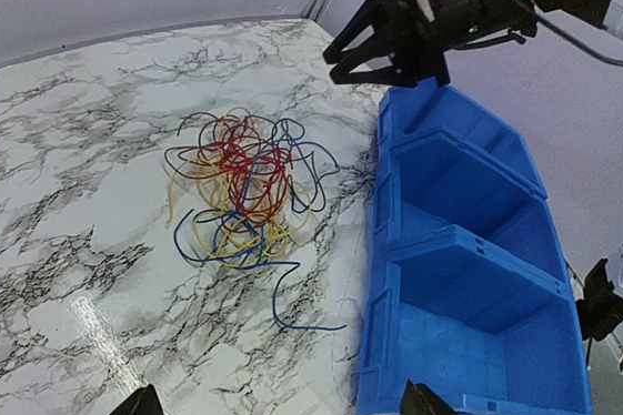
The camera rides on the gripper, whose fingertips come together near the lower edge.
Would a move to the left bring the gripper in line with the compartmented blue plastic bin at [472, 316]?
No.
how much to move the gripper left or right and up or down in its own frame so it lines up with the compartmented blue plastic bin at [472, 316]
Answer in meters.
0.220m to the right, 0.176m down.
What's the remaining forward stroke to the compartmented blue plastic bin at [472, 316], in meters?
Roughly 0.233m.
